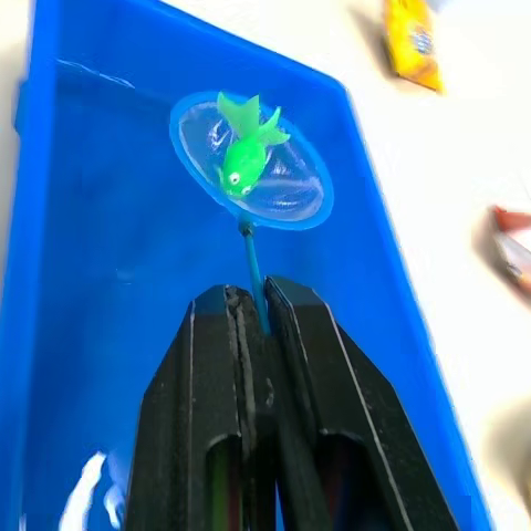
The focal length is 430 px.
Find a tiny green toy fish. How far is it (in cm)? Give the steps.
Pixel: (247, 157)
Edges: (253, 97), (253, 188)
Size in the image = 188 − 97 = 91 px
Real size ≈ 3.9 cm
Distance = focal length × real size / size in the image = 430 × 3.9 / 91 = 18.4 cm
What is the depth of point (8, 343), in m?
0.108
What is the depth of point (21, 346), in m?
0.110
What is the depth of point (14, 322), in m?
0.112
